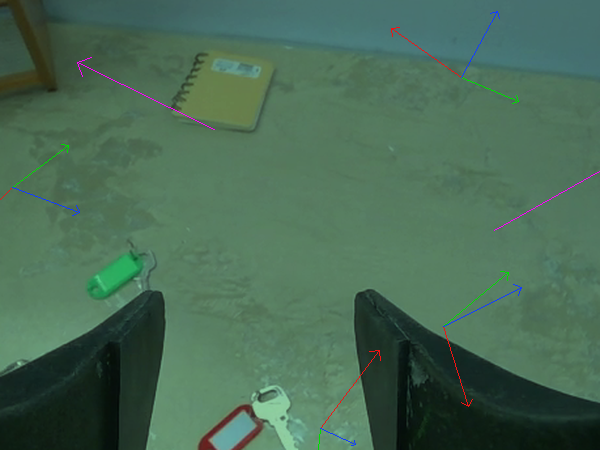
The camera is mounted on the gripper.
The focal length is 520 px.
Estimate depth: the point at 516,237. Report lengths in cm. Approx. 44.4 cm
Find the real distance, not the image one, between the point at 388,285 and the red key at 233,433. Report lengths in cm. Approx. 16.4 cm
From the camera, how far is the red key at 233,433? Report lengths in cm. Approx. 33.0 cm
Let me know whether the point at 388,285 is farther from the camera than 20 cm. Yes
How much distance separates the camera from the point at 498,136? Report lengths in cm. Approx. 51.8 cm
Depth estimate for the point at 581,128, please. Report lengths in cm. Approx. 53.0 cm
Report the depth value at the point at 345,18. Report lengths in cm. Approx. 59.6 cm
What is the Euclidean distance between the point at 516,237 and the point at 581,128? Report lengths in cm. Approx. 16.7 cm
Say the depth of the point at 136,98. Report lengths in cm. Approx. 52.6 cm
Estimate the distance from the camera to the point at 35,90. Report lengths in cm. Approx. 52.7 cm
